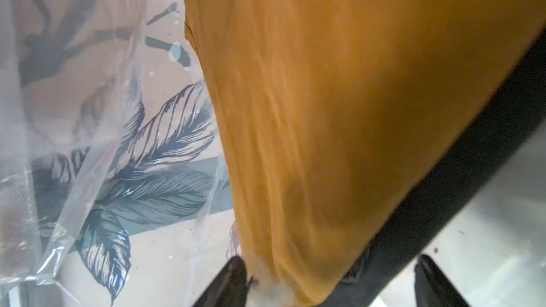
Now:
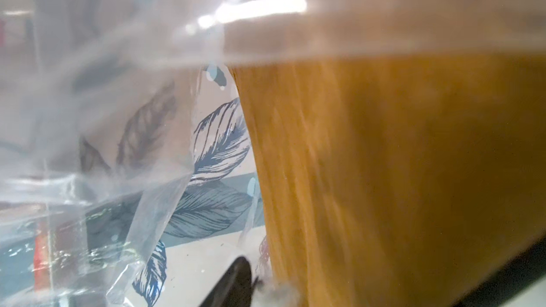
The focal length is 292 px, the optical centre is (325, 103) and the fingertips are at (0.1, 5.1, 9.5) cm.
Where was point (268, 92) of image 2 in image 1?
[230, 52]
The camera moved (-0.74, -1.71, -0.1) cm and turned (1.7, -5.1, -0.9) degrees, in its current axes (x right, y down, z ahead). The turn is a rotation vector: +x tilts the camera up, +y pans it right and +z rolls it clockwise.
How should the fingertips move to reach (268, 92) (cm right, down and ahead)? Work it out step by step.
Match in image 1: (230, 52)
Lens distortion: small, but non-square pixels can throw off triangulation
Depth ≈ 16.9 cm
Right of the camera = (x - centre x) · depth / focal length = (268 - 325) · 16.9 / 292 = -3.3 cm
Down from the camera = (y - centre y) · depth / focal length = (92 - 103) · 16.9 / 292 = -0.6 cm
From the fingertips = (right, down, depth) - fingertips = (-3.3, -0.6, 16.9) - (0.1, 5.1, 9.5) = (-3.4, -5.7, 7.4) cm
If I closed now, would that point be between the fingertips? no
